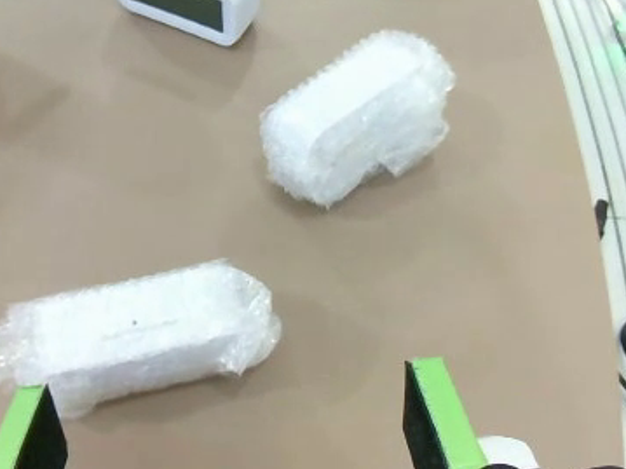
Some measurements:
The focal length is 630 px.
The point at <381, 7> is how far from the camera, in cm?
60.8 cm.
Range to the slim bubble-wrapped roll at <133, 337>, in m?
0.362 m.
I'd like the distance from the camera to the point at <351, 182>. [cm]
47.5 cm.
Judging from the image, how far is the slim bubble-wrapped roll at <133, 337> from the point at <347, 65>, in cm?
25.4 cm.
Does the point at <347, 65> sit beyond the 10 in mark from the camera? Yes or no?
Yes.
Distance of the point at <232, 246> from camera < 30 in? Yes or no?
Yes.
